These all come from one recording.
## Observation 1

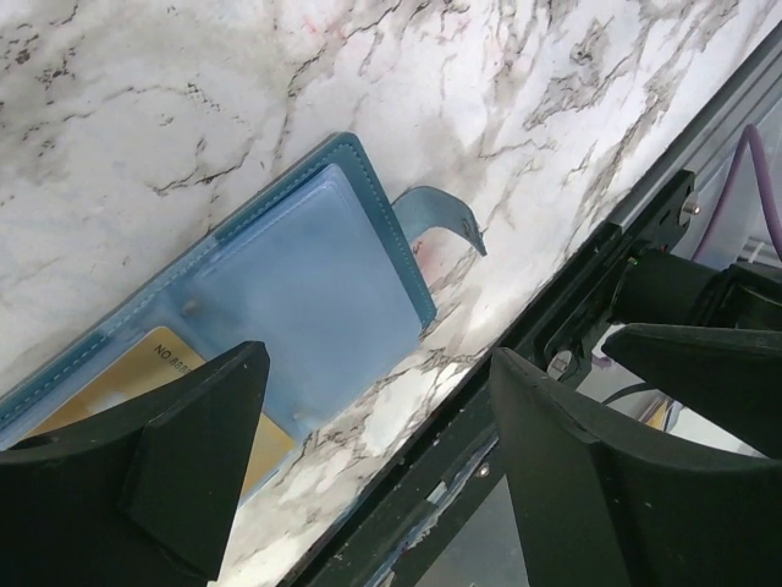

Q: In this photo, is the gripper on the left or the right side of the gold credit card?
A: right
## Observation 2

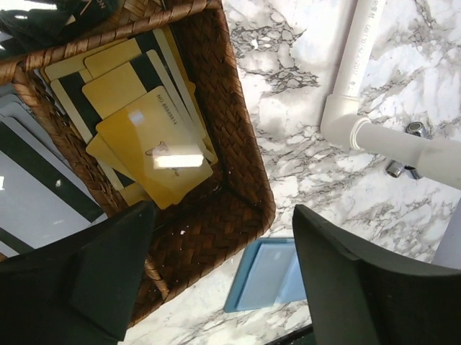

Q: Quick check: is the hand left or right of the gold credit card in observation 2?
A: right
